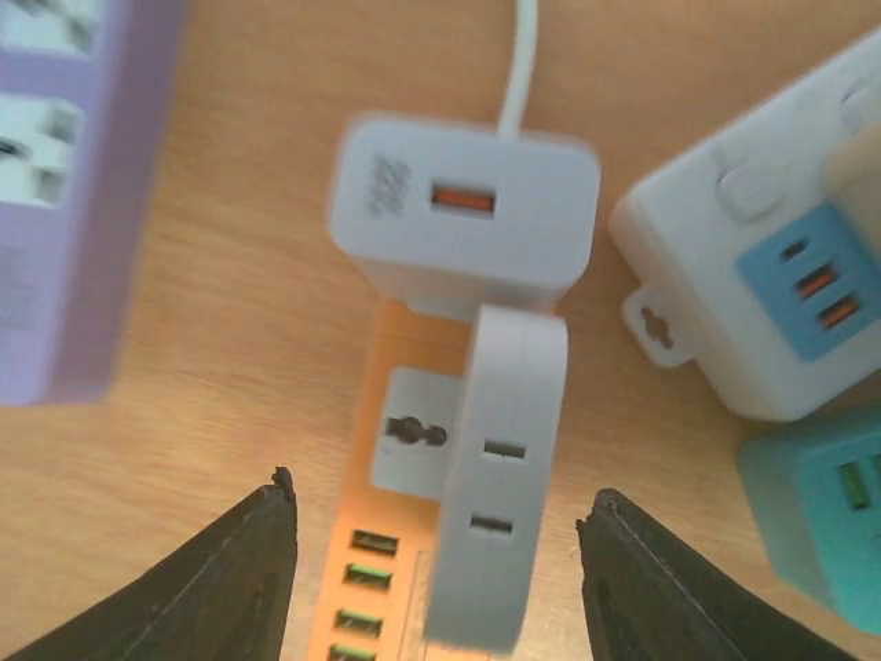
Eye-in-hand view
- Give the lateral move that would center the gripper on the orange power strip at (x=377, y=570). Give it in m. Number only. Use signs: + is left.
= 0.017
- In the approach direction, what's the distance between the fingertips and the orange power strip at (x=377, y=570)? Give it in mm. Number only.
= 32
